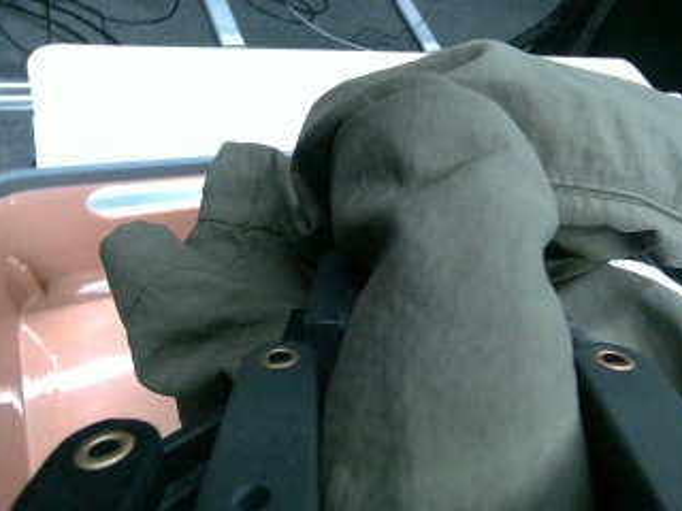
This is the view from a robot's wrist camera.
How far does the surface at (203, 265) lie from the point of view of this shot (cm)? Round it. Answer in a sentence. The depth of the surface at (203, 265) is 13 cm.
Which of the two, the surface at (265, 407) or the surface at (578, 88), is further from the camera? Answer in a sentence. Checking the surface at (265, 407) against the surface at (578, 88), the farther from the camera turns out to be the surface at (578, 88).
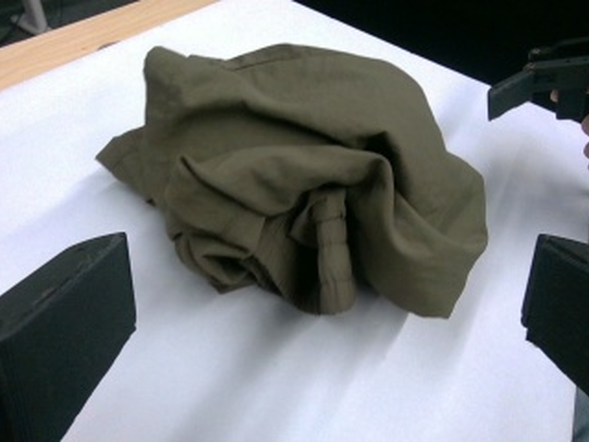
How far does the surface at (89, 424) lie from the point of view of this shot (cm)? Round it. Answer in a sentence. The depth of the surface at (89, 424) is 20 cm.
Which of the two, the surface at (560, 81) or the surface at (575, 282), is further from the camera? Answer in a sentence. Checking the surface at (560, 81) against the surface at (575, 282), the farther from the camera turns out to be the surface at (560, 81).
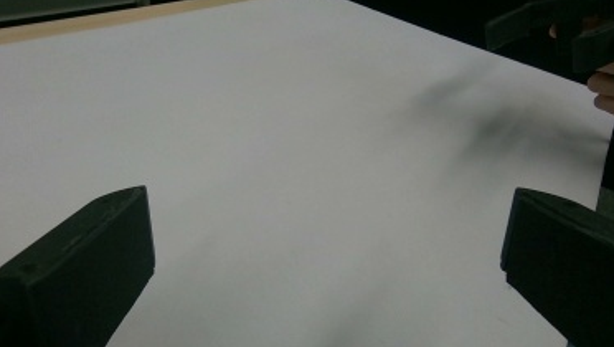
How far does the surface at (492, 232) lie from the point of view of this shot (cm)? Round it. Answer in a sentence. The depth of the surface at (492, 232) is 26 cm.
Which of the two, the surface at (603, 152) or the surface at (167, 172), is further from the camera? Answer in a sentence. Checking the surface at (603, 152) against the surface at (167, 172), the farther from the camera turns out to be the surface at (603, 152).
